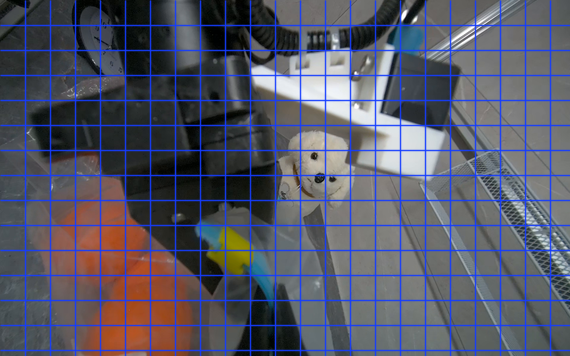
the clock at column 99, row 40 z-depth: 0.291 metres
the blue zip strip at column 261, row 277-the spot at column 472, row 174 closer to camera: The blue zip strip at column 261, row 277
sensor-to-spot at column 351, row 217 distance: 0.613 metres
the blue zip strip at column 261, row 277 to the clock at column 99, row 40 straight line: 0.399 metres
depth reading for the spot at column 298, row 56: 0.091 metres
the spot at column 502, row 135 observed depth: 0.447 metres
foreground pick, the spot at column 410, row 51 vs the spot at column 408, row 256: The spot at column 410, row 51
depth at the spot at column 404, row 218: 0.519 metres
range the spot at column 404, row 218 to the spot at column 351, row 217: 0.141 metres
